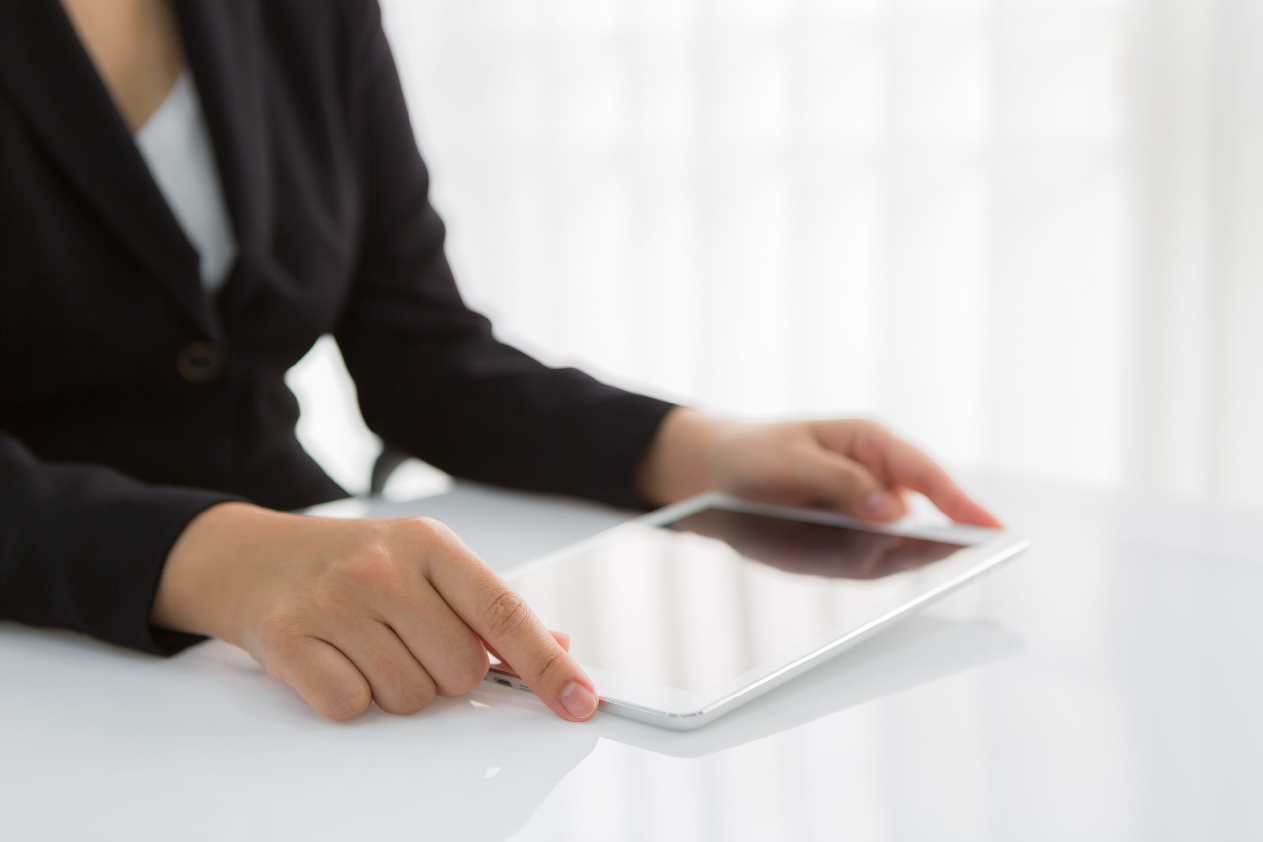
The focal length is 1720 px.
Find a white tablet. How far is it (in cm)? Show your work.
Location: (734, 600)
Endpoints: (495, 664), (1026, 543)
Span in the image = √((1026 - 495)² + (664 - 543)²) = 545 px
Real span ≈ 22.0 cm
Depth = focal length · real span / span in the image = 1720 · 22.0 / 545 = 69.4 cm
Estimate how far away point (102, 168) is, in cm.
84.3
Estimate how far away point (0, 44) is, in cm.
83.0
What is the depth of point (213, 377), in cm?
91.5
